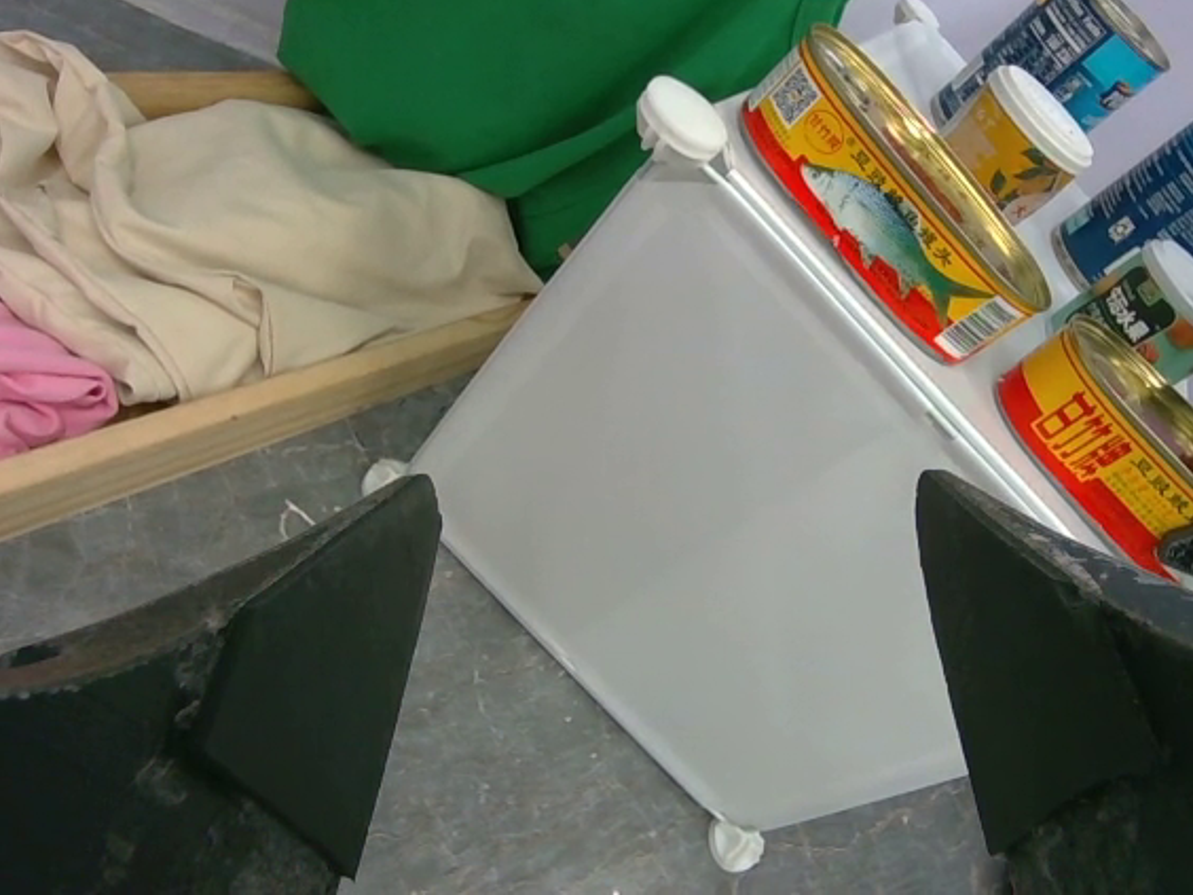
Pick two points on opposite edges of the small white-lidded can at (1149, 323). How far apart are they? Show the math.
Real span ~ 6.4 cm
Edges: (1111, 273), (1189, 375)
Apparent span = sqrt((1189 - 1111)**2 + (375 - 273)**2) = 128 px
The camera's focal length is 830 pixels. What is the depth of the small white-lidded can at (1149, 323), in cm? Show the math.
Distance = focal length * real span / apparent span = 830 * 6.4 / 128 = 41.5 cm
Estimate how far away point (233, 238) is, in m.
0.442
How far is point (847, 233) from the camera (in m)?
0.321
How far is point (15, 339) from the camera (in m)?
0.367
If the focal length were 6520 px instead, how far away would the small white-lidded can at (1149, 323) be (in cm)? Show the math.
Distance = focal length * real span / apparent span = 6520 * 6.4 / 128 = 326.0 cm
